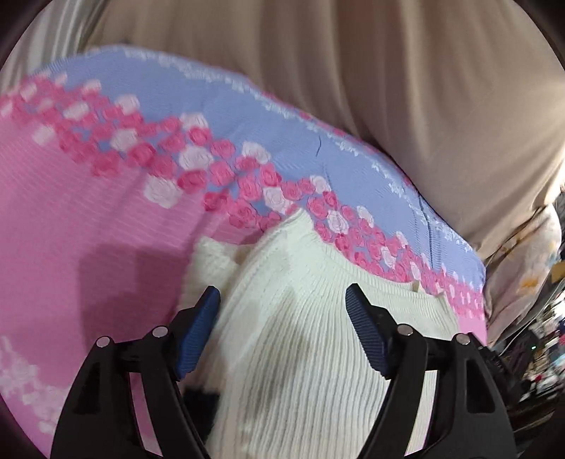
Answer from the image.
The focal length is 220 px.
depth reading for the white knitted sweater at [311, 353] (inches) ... 5.7
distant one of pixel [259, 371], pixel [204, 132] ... pixel [204, 132]
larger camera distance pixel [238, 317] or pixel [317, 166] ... pixel [317, 166]
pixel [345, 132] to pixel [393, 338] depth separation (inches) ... 16.7
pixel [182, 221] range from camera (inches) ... 6.7
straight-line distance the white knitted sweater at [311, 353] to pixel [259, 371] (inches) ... 1.7
